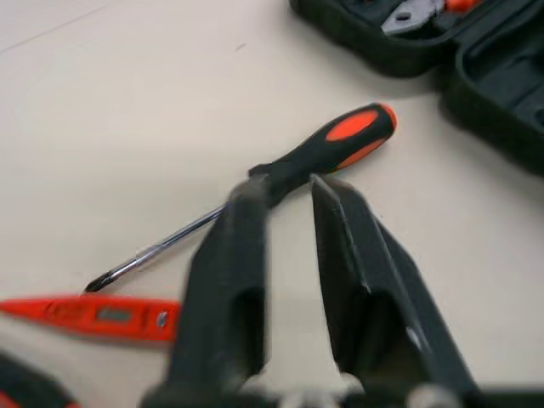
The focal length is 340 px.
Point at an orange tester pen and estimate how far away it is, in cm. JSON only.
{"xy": [93, 314], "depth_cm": 15.9}
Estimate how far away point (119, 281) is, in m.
0.177
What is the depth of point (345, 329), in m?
0.064
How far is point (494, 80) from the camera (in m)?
0.206
